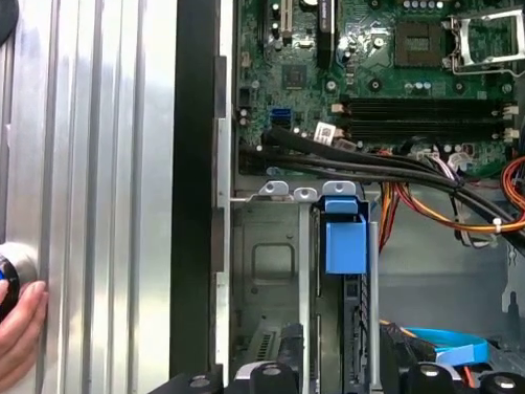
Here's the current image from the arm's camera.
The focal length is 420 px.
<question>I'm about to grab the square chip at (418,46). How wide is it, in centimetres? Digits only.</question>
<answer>4.1</answer>
